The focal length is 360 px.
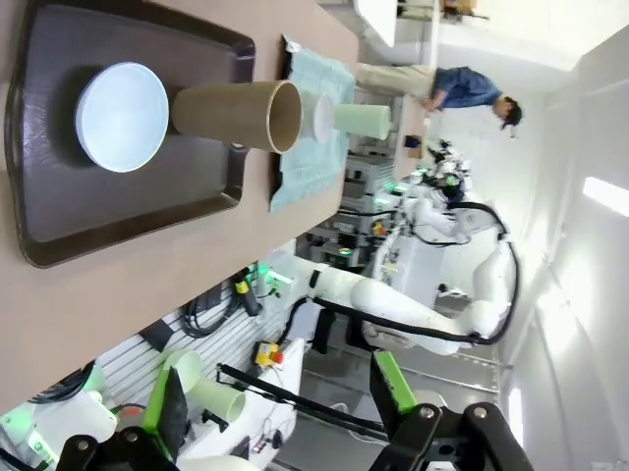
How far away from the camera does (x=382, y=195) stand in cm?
262.3

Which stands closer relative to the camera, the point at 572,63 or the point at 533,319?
the point at 572,63

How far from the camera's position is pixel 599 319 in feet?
7.259

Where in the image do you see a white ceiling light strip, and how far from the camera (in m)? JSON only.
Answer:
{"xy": [605, 193], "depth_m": 2.346}

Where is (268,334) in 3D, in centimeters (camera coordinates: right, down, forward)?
(-13.7, 33.4, 127.7)

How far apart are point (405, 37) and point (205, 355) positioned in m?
3.465

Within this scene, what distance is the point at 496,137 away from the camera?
4231mm

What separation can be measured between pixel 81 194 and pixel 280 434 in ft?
4.702

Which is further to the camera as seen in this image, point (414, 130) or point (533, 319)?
point (533, 319)

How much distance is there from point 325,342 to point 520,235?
11.644 ft

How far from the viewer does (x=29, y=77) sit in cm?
24.2

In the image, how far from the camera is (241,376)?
83.1cm

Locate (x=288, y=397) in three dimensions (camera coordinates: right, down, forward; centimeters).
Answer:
(-4.1, 36.0, 77.7)

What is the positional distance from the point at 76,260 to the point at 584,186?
13.019ft

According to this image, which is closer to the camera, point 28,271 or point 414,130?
point 28,271

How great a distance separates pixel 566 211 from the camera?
3.174 meters

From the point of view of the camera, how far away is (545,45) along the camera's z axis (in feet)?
8.495

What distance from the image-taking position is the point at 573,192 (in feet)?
9.998
